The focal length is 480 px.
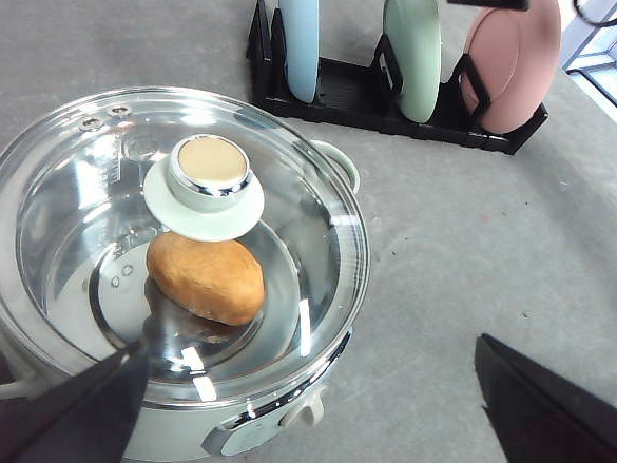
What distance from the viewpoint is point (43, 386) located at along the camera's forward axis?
0.256 meters

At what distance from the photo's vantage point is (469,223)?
61.3 centimetres

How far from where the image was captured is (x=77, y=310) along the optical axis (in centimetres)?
36.8

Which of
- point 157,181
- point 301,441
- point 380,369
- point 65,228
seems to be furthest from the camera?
point 380,369

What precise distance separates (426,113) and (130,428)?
1.986ft

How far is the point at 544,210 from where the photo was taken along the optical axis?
676 millimetres

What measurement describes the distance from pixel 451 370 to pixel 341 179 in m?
0.233

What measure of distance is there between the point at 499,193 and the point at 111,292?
20.36 inches

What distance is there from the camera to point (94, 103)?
33.8cm

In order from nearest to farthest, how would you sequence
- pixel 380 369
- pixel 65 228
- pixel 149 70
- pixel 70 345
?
1. pixel 70 345
2. pixel 65 228
3. pixel 380 369
4. pixel 149 70

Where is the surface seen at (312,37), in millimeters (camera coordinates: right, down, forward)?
(4, -199, 494)

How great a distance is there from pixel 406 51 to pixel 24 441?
589 millimetres

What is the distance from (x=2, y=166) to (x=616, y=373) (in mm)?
621

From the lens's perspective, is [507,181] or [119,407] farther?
[507,181]

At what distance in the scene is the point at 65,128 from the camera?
326mm

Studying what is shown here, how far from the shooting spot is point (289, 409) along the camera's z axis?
11.87 inches

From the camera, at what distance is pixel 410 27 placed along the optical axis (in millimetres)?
558

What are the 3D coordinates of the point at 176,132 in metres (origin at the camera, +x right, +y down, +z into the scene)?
(-0.103, -0.078, 0.379)

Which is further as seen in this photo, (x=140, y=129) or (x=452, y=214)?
(x=452, y=214)

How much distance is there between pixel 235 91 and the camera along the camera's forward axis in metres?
0.623

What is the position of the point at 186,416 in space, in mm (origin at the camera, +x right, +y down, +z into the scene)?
(-66, 99, 259)

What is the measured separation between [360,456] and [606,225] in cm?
53.5

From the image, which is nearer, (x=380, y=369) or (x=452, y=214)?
(x=380, y=369)
